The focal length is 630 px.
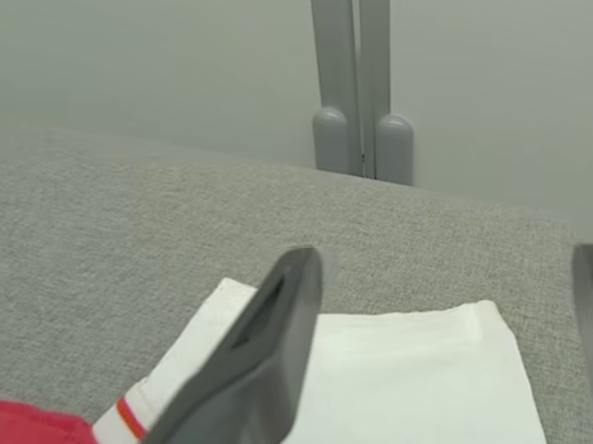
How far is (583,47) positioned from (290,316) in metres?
0.516

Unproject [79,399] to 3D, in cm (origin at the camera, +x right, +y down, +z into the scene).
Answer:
(-7.3, 6.1, 23.5)

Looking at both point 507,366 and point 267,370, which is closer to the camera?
point 267,370

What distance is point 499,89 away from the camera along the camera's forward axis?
0.570 meters

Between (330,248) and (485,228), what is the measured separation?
7.9 centimetres

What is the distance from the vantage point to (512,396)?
21.1 cm

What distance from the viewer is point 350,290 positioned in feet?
0.879

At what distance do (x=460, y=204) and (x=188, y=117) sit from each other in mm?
477

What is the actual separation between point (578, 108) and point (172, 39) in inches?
16.49

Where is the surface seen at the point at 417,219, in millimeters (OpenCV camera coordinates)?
(61, -1, 311)

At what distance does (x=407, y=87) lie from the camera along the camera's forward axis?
0.612 meters

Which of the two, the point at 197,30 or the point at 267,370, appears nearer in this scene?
the point at 267,370

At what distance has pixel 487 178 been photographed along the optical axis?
63.4 centimetres

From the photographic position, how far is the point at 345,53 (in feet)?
2.026

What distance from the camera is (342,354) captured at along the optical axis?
0.233 m

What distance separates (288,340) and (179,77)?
65.6 centimetres

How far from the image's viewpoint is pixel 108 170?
1.203 feet

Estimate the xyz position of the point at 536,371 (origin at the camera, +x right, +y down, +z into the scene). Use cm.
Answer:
(8.9, 5.6, 22.3)

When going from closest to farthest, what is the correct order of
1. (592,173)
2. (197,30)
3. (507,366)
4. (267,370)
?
(267,370) → (507,366) → (592,173) → (197,30)

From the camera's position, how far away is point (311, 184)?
1.147ft

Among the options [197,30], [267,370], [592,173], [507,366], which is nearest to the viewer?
[267,370]

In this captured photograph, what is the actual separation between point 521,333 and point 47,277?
199mm
